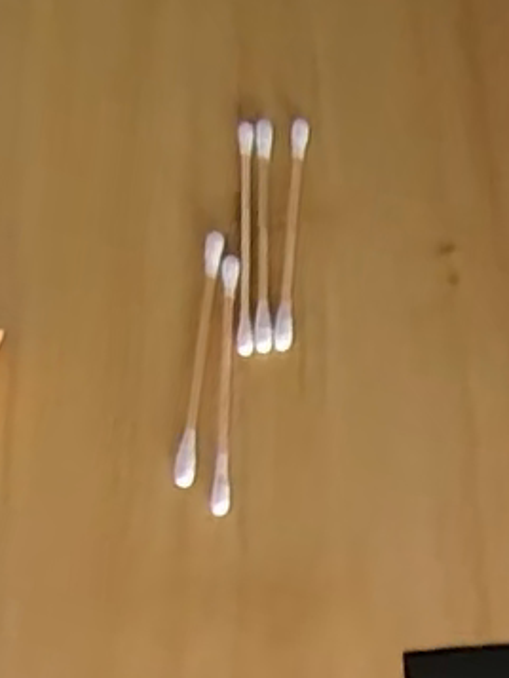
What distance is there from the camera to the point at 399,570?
0.275 meters

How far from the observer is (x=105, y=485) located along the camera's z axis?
28.2 centimetres

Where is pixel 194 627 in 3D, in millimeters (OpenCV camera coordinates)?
(-15, 70, 270)

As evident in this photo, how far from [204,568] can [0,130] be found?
0.143 m

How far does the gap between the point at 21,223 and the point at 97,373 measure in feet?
0.172

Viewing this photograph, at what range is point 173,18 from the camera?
34.1 centimetres

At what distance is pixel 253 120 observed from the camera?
32.1 cm

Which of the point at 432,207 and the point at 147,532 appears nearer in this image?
the point at 147,532

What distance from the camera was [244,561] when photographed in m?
0.275

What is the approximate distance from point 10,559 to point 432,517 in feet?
0.348

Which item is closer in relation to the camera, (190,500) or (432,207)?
(190,500)

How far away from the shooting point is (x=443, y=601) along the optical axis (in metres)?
0.272

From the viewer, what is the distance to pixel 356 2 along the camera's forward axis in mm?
343

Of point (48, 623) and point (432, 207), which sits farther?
point (432, 207)

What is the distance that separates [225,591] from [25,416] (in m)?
0.069

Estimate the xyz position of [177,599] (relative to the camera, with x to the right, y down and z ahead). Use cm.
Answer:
(-1.9, 6.4, 27.2)

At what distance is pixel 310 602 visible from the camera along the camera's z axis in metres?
0.272

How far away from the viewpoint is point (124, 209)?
1.032ft

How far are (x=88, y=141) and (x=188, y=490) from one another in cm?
11.0

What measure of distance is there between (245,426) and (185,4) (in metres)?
0.140

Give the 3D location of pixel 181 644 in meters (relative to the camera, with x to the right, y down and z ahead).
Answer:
(-0.018, 0.074, 0.268)
